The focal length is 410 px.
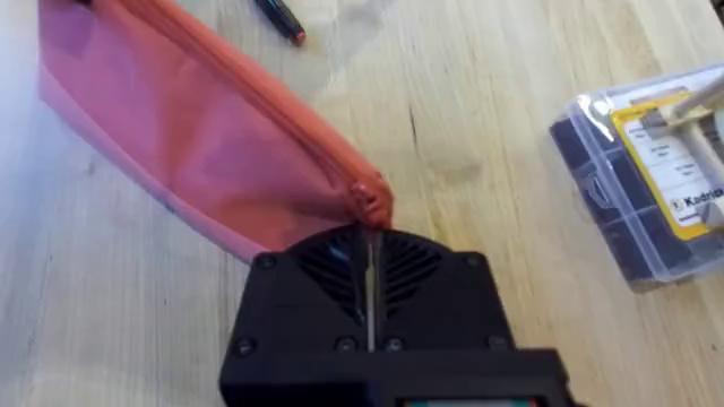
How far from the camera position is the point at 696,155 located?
0.279m

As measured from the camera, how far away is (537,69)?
0.336 m

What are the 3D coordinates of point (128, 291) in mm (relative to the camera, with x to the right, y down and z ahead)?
(-136, 54, 236)

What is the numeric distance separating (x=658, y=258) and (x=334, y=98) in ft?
0.776

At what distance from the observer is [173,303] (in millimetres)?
237

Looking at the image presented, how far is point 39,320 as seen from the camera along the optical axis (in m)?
0.224

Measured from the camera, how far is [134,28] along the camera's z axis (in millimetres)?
211

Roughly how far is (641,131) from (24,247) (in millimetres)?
392

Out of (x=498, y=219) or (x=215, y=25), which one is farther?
(x=215, y=25)

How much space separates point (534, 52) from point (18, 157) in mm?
375

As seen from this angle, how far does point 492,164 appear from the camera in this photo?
30.0 cm

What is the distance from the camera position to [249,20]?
0.311 metres

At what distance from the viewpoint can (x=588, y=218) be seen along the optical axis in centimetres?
29.6

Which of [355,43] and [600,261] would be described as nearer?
[600,261]

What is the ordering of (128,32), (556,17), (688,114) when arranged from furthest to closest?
(556,17)
(688,114)
(128,32)

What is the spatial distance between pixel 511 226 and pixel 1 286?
307 mm

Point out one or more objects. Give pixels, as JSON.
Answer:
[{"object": "bag", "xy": [204, 147]}]

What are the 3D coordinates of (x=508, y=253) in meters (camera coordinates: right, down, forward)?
(0.095, 0.038, 0.278)
